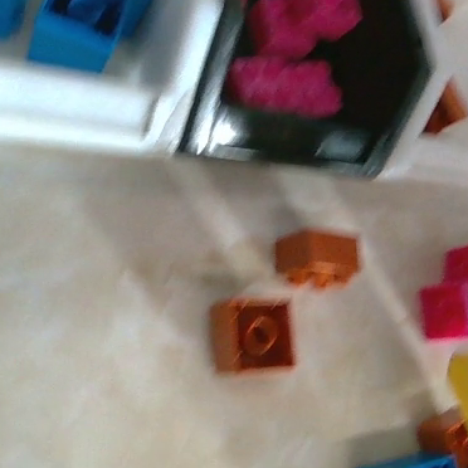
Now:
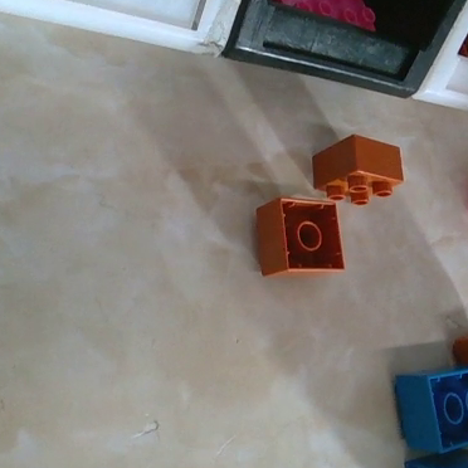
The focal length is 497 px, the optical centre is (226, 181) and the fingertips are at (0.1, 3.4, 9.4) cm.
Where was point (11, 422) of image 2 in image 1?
out of view
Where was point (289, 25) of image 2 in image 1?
[243, 121]
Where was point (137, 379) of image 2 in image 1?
out of view
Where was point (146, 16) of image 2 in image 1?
[97, 125]
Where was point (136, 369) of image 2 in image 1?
out of view
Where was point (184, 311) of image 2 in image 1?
[132, 416]
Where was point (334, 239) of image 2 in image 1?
[286, 337]
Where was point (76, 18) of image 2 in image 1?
[26, 132]
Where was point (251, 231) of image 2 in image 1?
[206, 326]
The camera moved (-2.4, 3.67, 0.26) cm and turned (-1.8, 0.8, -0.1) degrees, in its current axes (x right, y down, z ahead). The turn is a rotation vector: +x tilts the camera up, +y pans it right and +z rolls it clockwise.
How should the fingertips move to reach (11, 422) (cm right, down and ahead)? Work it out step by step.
Same point in image 1: out of view, so can't triangulate
Depth by eye ≈ 16.0 cm
Right of the camera = (x - centre x) * depth / focal length = (11 - 226) * 16.0 / 497 = -6.9 cm
Down from the camera = (y - centre y) * depth / focal length = (422 - 181) * 16.0 / 497 = 7.8 cm
From the fingertips = (right, down, depth) - fingertips = (-6.9, 7.8, 16.0) - (0.1, 3.4, 9.4) = (-7.0, 4.4, 6.6) cm
Would closing now pinch that exact spot? no
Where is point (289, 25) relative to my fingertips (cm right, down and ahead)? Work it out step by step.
Same point in image 1: (243, 121)
Lens distortion: small
Without the rotation = (243, 121) rotated by (1.8, -0.8, 0.1) degrees = (236, 105)
Shift in y = 105 - 25 = 80 px
Pixels from centre = 105 - 181 = -76 px
Depth = (focal length * move down - pixels from centre * move ahead) / shift = (497 * 3.67 - (-76) * 0.26) / 80 = (1823.99 - (-19.76)) / 80 = 1843.75 / 80 = 23.0 cm
Right of the camera = (x - centre x) * depth / focal length = (289 - 226) * 23.0 / 497 = 2.9 cm
Down from the camera = (y - centre y) * depth / focal length = (25 - 181) * 23.0 / 497 = -7.2 cm
From the fingertips = (right, down, depth) - fingertips = (2.9, -7.2, 23.0) - (0.1, 3.4, 9.4) = (2.8, -10.6, 13.6) cm
Would closing now pinch that exact spot? no
